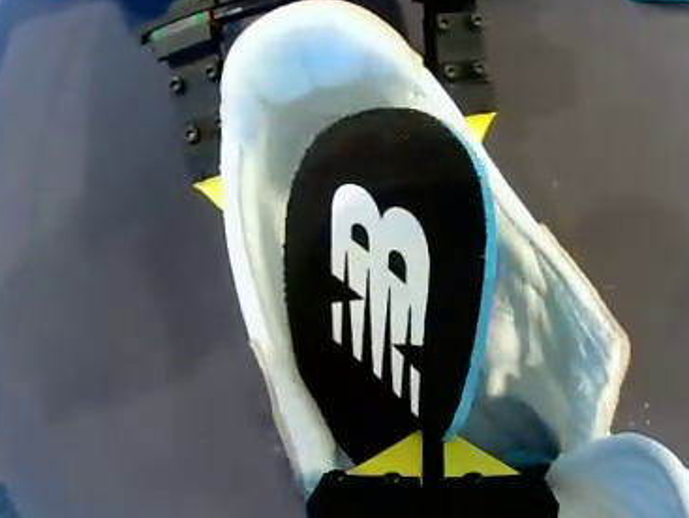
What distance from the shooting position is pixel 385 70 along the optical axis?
98 millimetres

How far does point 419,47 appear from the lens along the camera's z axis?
19.4cm

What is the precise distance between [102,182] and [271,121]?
0.578 ft

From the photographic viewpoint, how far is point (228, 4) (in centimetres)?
11.8

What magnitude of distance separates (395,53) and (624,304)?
0.172 metres

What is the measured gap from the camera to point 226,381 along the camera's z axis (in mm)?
196

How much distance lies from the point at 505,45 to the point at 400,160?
0.151 metres

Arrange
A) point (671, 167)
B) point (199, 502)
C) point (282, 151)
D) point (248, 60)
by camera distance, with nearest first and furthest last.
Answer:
point (248, 60)
point (282, 151)
point (671, 167)
point (199, 502)

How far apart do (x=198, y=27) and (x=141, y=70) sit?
14.0cm

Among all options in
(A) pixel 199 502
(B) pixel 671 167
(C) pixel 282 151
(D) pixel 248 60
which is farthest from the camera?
(A) pixel 199 502

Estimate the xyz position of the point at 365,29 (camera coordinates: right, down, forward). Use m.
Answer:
(0.002, -0.057, 0.087)

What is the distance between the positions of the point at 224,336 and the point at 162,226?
0.072m

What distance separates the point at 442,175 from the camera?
9.2 cm

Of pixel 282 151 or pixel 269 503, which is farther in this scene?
pixel 269 503

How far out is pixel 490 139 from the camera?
0.185m

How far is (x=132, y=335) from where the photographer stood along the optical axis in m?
0.206

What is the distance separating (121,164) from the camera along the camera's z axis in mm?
216

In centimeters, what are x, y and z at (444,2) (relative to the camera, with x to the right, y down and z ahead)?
(3.2, -9.9, 12.5)

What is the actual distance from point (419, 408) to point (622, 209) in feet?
0.531

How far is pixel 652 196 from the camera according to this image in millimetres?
169

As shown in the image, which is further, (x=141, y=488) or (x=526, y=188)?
(x=141, y=488)

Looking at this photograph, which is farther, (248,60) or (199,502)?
(199,502)

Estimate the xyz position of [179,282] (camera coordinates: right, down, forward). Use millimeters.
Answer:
(-91, 11, 203)
